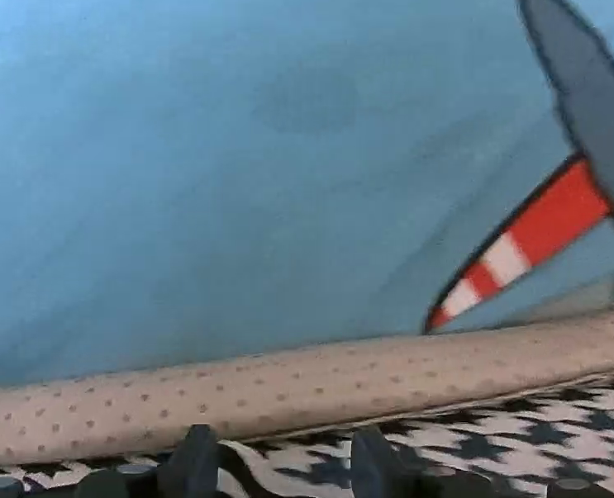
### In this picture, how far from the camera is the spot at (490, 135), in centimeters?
~21.9 cm

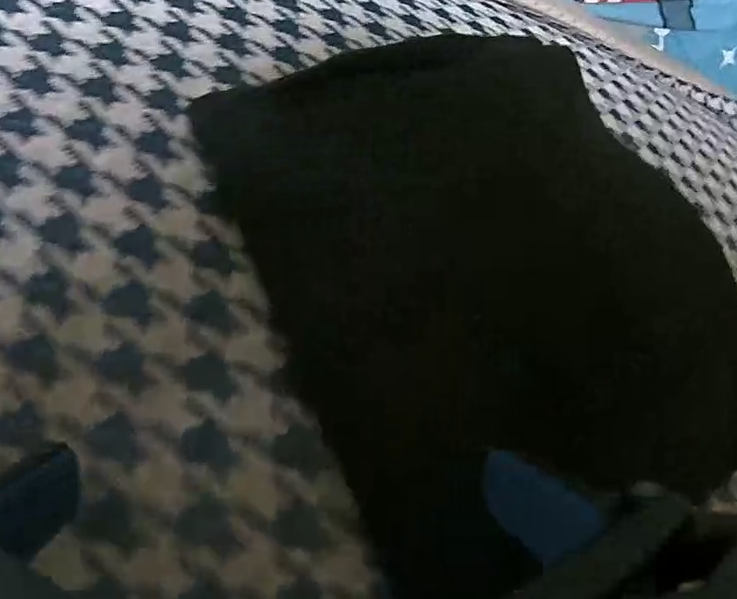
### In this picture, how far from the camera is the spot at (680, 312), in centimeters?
~22.5 cm

